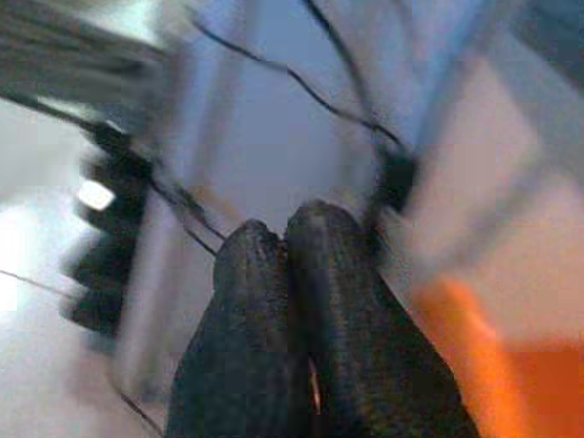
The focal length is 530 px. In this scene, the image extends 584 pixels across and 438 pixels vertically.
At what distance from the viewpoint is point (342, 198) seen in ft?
1.754

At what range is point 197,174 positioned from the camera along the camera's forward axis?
543mm

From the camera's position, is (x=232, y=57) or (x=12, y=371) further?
(x=12, y=371)

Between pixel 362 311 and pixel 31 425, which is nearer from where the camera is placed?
pixel 362 311

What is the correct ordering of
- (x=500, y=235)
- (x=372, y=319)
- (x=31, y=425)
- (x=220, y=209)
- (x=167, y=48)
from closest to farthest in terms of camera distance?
(x=372, y=319) < (x=500, y=235) < (x=167, y=48) < (x=220, y=209) < (x=31, y=425)

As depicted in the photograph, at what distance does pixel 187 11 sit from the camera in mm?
461

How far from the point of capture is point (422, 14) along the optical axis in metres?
0.450

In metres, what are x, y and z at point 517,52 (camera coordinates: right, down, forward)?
(0.147, -0.109, 0.354)

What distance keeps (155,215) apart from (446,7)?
352 millimetres

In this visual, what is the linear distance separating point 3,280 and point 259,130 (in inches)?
24.07

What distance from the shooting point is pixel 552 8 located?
328mm

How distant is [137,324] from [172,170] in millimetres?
263

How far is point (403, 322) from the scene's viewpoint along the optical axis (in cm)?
6.9

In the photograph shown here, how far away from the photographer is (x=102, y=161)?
624mm

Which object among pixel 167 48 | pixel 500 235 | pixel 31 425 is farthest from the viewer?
pixel 31 425

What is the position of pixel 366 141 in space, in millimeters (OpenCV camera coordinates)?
(68, -72, 495)

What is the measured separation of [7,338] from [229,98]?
56.7 cm

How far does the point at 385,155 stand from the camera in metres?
0.483

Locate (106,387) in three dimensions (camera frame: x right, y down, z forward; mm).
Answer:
(-280, 254, 771)

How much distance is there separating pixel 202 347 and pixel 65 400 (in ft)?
2.560

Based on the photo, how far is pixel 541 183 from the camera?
272 mm

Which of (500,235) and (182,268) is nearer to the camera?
(500,235)
